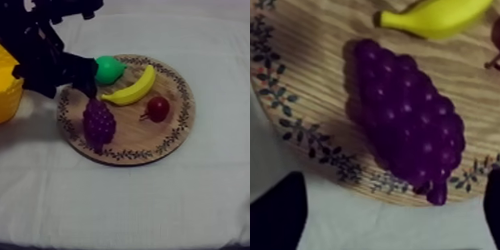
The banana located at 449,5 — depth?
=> 22.0 centimeters
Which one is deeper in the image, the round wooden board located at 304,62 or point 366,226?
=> point 366,226
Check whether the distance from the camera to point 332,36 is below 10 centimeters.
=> nope
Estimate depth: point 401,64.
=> 21.7 centimeters
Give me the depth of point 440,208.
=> 29.1 centimeters
